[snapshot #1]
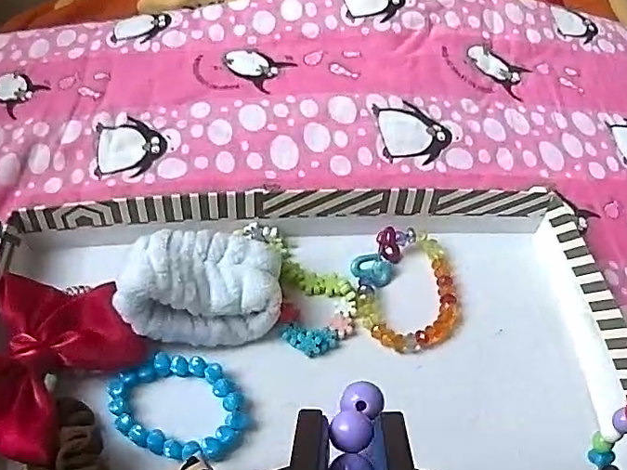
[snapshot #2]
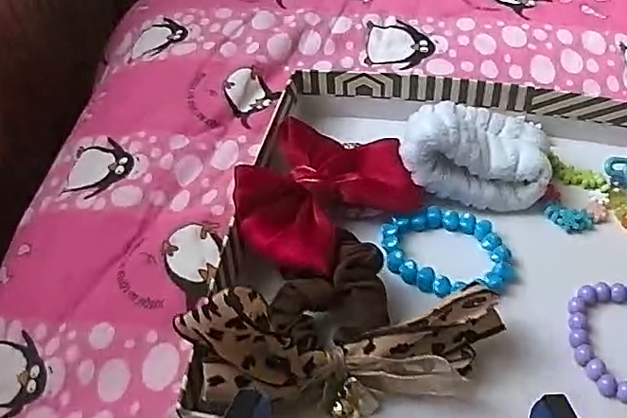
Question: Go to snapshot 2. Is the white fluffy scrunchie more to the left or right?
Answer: right

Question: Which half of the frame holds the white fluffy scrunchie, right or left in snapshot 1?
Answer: left

